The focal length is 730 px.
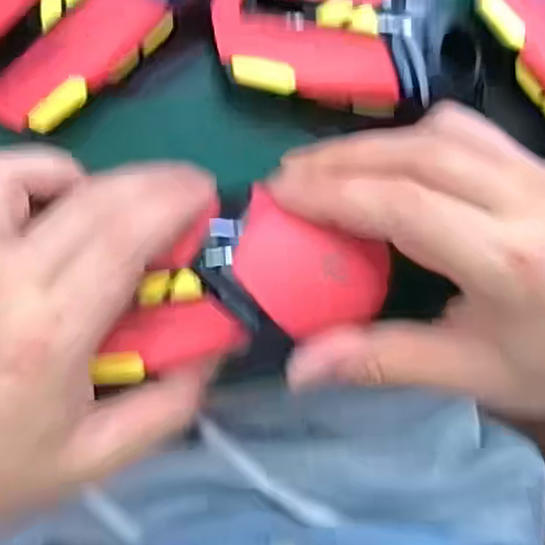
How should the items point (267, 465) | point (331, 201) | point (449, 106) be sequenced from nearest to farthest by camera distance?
point (331, 201), point (449, 106), point (267, 465)

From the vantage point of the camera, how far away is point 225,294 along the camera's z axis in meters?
0.273

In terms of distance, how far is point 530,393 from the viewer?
0.261 metres

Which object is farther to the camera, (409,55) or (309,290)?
(409,55)

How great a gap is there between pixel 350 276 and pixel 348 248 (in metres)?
0.011

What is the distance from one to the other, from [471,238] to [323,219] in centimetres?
4.8

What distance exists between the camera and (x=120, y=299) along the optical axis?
0.833 ft

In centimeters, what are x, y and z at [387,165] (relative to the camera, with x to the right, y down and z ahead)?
(4.0, -3.7, 25.3)

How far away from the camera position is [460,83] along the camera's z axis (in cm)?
30.9

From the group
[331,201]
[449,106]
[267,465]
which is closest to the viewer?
[331,201]

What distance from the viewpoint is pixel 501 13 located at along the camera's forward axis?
0.966 ft

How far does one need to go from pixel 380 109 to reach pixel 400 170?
0.165 feet

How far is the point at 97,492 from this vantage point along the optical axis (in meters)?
0.420

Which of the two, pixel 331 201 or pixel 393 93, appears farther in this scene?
pixel 393 93

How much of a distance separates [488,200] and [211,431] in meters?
0.223

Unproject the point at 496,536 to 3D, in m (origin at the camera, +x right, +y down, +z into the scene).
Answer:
(0.124, 0.144, 0.430)

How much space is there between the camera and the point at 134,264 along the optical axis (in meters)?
0.255

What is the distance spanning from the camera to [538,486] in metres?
0.448

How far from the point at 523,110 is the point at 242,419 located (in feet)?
0.718

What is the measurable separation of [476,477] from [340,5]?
288 mm

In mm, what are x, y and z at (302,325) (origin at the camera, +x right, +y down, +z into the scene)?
(10, 18, 259)

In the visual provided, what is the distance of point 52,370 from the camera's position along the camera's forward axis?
245 millimetres

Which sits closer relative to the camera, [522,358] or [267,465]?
[522,358]
